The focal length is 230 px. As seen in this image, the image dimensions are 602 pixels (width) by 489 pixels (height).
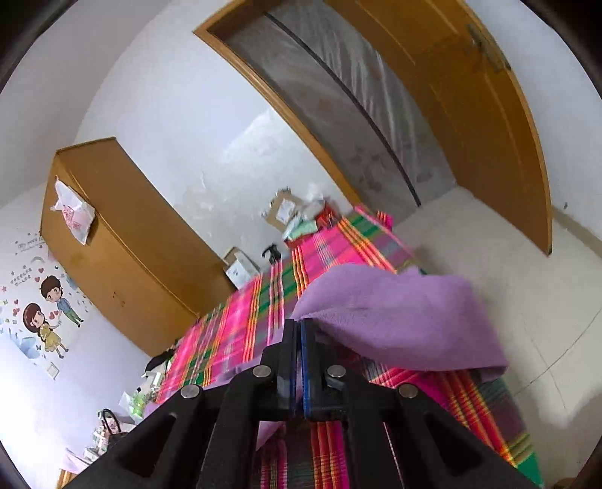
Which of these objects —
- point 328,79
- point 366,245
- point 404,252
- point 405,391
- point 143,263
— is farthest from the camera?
point 328,79

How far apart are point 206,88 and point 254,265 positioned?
1.233 meters

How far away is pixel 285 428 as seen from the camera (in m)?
0.230

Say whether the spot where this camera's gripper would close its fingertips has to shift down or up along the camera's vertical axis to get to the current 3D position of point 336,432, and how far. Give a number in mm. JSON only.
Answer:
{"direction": "down", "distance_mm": 137}

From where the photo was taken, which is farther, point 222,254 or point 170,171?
point 222,254

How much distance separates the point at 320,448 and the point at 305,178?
1.316 meters

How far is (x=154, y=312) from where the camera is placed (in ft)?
3.781

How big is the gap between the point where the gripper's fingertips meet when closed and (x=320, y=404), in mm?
63

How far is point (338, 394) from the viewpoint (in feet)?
0.242

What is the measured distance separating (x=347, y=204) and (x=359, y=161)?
1.249 feet

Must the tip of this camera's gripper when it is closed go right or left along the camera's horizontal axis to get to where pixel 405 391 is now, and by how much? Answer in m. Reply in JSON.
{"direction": "right", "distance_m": 0.037}

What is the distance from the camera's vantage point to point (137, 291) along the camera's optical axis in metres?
1.082

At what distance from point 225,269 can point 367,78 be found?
1669 millimetres

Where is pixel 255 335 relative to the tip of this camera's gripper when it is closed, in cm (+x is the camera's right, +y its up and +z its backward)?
(-8.8, -10.7, -31.5)

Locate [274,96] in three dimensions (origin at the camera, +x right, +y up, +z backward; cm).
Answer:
(-13.4, 93.5, -103.8)

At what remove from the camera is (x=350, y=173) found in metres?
1.498

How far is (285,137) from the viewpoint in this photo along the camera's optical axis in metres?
1.175

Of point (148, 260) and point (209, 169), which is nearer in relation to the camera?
point (148, 260)

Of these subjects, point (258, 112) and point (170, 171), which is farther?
point (170, 171)

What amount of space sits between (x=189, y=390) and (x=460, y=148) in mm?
1588

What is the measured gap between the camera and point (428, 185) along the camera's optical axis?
149.3 centimetres

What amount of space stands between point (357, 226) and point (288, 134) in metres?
0.951

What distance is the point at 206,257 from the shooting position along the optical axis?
1480 mm

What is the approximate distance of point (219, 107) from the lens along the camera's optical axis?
1078mm

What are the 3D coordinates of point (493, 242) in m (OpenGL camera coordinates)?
(1.056, 0.118, -0.914)

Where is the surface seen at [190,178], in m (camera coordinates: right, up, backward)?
(-0.698, 0.552, -1.310)

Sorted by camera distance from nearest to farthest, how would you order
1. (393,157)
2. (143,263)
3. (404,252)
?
(404,252)
(143,263)
(393,157)
